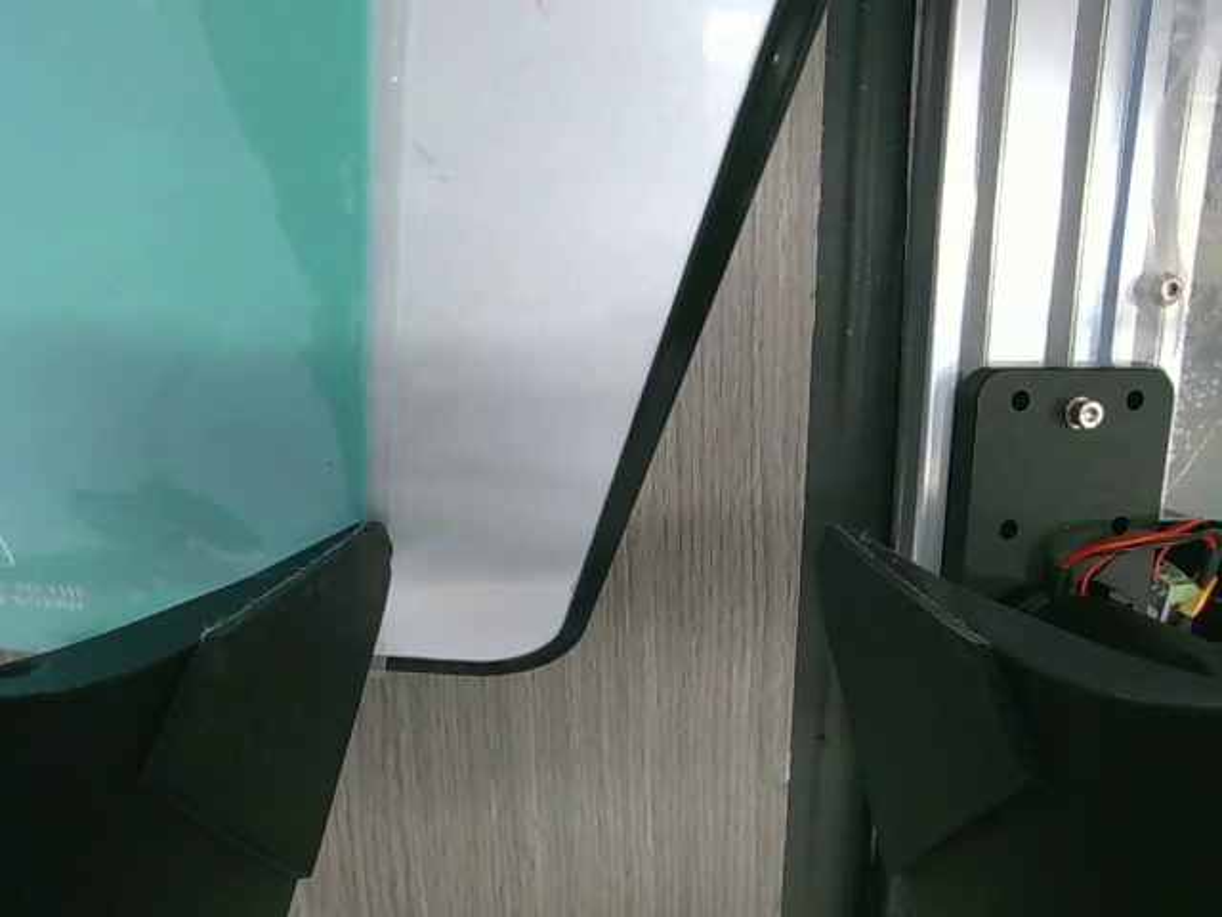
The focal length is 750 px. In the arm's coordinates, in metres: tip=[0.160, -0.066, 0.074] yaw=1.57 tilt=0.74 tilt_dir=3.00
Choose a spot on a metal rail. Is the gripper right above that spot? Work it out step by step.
Metal rail: pixel (970, 285)
Spot straight below the gripper: (598, 544)
Gap right in the image ~ 0.121 m
Gap up in the image ~ 0.059 m
Image right, in the arm's axes = (cos(yaw), sin(yaw)) = (cos(1.57), sin(1.57)) = (0.001, 1.000)
Image up, in the arm's axes = (-sin(yaw), cos(yaw)) = (-1.000, 0.001)
Move = gap right * image right + gap up * image up = 0.121 * (0.001, 1.000) + 0.059 * (-1.000, 0.001) = (-0.059, 0.121) m
Goal = tip + move = (0.160, -0.066) + (-0.059, 0.121) = (0.101, 0.055) m
Length of the move = sqrt((-0.059)**2 + 0.121**2) = 0.135 m
Lined up (within 0.02 m)? 0.135 >= 0.02, so no
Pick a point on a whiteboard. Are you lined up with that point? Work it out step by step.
Whiteboard: pixel (533, 285)
Spot straight below the gripper: (598, 544)
Gap right in the image ~ -0.014 m
Gap up in the image ~ 0.048 m
Image right, in the arm's axes = (cos(yaw), sin(yaw)) = (cos(1.57), sin(1.57)) = (0.001, 1.000)
Image up, in the arm's axes = (-sin(yaw), cos(yaw)) = (-1.000, 0.001)
Move = gap right * image right + gap up * image up = -0.014 * (0.001, 1.000) + 0.048 * (-1.000, 0.001) = (-0.048, -0.014) m
Goal = tip + move = (0.160, -0.066) + (-0.048, -0.014) = (0.112, -0.080) m
Length of the move = sqrt((-0.048)**2 + (-0.014)**2) = 0.050 m
Lined up (within 0.02 m)? 0.050 >= 0.02, so no
